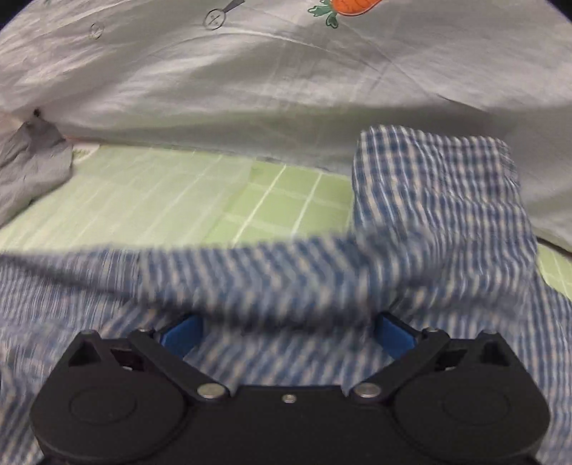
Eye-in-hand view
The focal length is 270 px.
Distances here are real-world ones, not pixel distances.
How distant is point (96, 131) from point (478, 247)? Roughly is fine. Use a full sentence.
The distance from point (478, 247) to point (96, 131) is 49 centimeters.
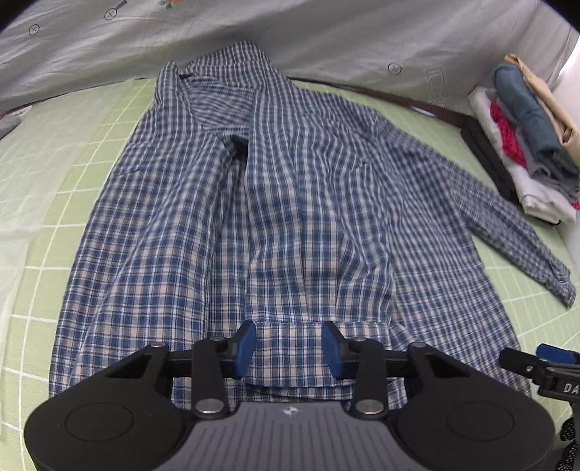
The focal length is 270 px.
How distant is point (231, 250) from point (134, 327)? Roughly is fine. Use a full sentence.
The distance from point (134, 327) to point (231, 250) is 9 centimeters.
